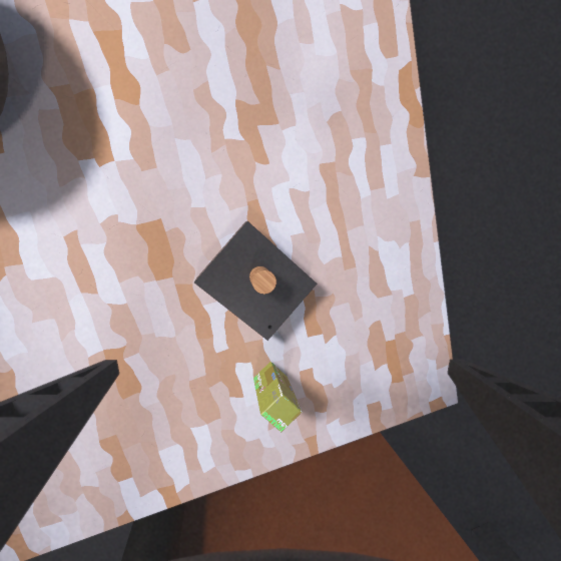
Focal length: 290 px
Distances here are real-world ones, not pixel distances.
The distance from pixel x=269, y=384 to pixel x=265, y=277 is 10.8 cm.
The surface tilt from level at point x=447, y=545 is 90°.
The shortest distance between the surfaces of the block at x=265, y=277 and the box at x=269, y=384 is 3.5 cm.
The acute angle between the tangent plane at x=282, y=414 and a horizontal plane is 0°.
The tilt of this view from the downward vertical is 14°.
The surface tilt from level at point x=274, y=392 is 90°.
